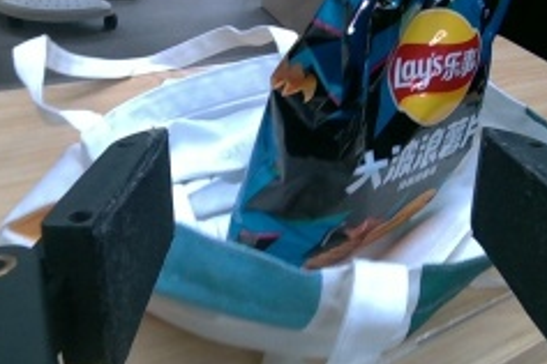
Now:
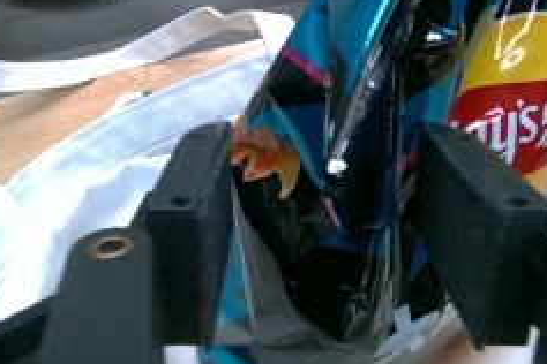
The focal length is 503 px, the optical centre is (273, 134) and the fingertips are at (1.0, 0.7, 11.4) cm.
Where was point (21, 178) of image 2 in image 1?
[111, 116]
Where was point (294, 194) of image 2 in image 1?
[313, 99]
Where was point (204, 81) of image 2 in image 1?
[233, 69]
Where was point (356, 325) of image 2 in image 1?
[344, 151]
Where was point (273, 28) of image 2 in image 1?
[282, 37]
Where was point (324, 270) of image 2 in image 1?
[328, 130]
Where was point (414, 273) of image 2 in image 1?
[375, 135]
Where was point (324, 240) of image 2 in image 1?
[330, 115]
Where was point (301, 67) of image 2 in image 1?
[322, 29]
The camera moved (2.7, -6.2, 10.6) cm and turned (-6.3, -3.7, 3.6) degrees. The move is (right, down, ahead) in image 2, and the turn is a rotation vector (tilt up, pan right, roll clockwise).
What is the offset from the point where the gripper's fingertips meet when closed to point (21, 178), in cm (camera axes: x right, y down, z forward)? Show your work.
In image 1: (111, 116)
Lens distortion: small
With the camera's turn undone = (111, 116) rotated by (6.3, 3.7, -3.6) degrees = (142, 70)
Disparity in x = 142 - 21 = 121 px
Pixels from centre = 142 - 273 = -131 px
Depth = (focal length * move right - pixels from centre * move ahead) / disparity = (503 * 2.7 - (-131) * 10.6) / 121 = (1358.1 - (-1388.6)) / 121 = 2746.7 / 121 = 22.7 cm
Right of the camera = (x - centre x) * depth / focal length = (21 - 273) * 22.7 / 503 = -11.4 cm
Down from the camera = (y - centre y) * depth / focal length = (178 - 134) * 22.7 / 503 = 2.0 cm
From the fingertips = (right, down, depth) - fingertips = (-11.4, 2.0, 22.7) - (1.0, 0.7, 11.4) = (-12.4, 1.3, 11.3) cm
Between the fingers? no
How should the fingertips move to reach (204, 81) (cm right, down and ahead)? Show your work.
In image 1: (233, 69)
Lens distortion: small
With the camera's turn undone = (233, 69) rotated by (6.3, 3.7, -3.6) degrees = (259, 14)
Disparity in y = 14 - 81 = -67 px
Pixels from centre = 14 - 134 = -120 px
Depth = (focal length * move down - pixels from centre * move ahead) / disparity = (503 * (-6.2) - (-120) * 10.6) / (-67) = (-3118.6 - (-1272)) / (-67) = -1846.6 / (-67) = 27.6 cm
Right of the camera = (x - centre x) * depth / focal length = (204 - 273) * 27.6 / 503 = -3.8 cm
Down from the camera = (y - centre y) * depth / focal length = (81 - 134) * 27.6 / 503 = -2.9 cm
From the fingertips = (right, down, depth) - fingertips = (-3.8, -2.9, 27.6) - (1.0, 0.7, 11.4) = (-4.8, -3.6, 16.2) cm
Between the fingers? no
